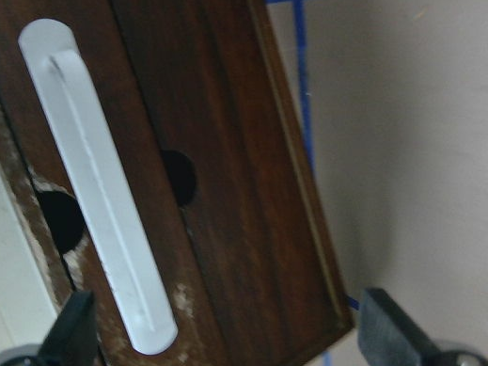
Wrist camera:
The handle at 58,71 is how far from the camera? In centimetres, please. Approximately 22.5 centimetres
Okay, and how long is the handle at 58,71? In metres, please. Approximately 0.208 metres
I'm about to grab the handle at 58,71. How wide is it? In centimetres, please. Approximately 2.8 centimetres
